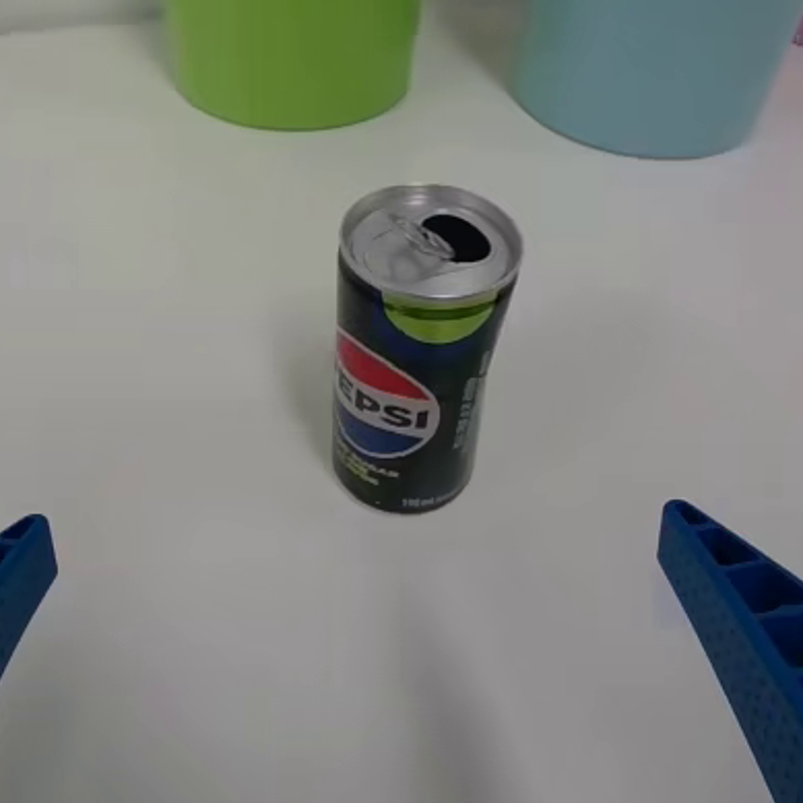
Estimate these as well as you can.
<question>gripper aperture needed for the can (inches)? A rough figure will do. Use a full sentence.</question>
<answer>Edge to edge, the can spans 2 inches.</answer>
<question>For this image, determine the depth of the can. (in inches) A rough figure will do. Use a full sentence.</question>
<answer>The camera's distance to the can comes out to 9 inches.</answer>
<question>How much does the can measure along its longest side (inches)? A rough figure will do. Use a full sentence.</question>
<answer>Measured along its longest side, the can is about 4 inches.</answer>
